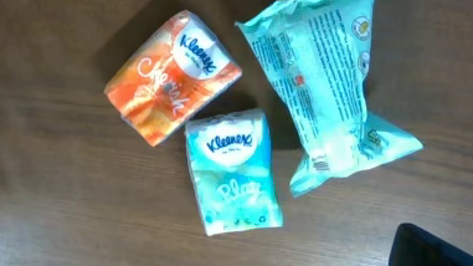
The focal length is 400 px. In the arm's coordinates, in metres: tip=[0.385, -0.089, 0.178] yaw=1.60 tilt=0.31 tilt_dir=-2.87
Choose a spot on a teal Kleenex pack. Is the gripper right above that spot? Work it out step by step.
Teal Kleenex pack: pixel (227, 138)
Where the gripper would land: (213, 120)
Error right in the image ≈ 0.009 m
Error up in the image ≈ -0.011 m
Image right, in the arm's axes = (cos(yaw), sin(yaw)) = (cos(1.60), sin(1.60)) = (-0.029, 1.000)
Image up, in the arm's axes = (-sin(yaw), cos(yaw)) = (-1.000, -0.029)
Move = error right × image right + error up × image up = 0.009 × (-0.029, 1.000) + (-0.011) × (-1.000, -0.029) = (0.011, 0.009) m
New position = tip + move = (0.385, -0.089) + (0.011, 0.009) = (0.396, -0.080) m
Length of the move = √(0.011² + 0.009²) = 0.014 m
Lined up (within 0.02 m)? 0.014 < 0.02, so yes
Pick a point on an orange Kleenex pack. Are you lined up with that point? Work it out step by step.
Orange Kleenex pack: pixel (181, 68)
Where the gripper would land: (213, 120)
Error right in the image ≈ -0.020 m
Error up in the image ≈ 0.032 m
Image right, in the arm's axes = (cos(yaw), sin(yaw)) = (cos(1.60), sin(1.60)) = (-0.029, 1.000)
Image up, in the arm's axes = (-sin(yaw), cos(yaw)) = (-1.000, -0.029)
Move = error right × image right + error up × image up = -0.020 × (-0.029, 1.000) + 0.032 × (-1.000, -0.029) = (-0.031, -0.021) m
New position = tip + move = (0.385, -0.089) + (-0.031, -0.021) = (0.354, -0.110) m
Length of the move = √((-0.031)² + (-0.021)²) = 0.037 m
Lined up (within 0.02 m)? 0.037 ≥ 0.02, so no
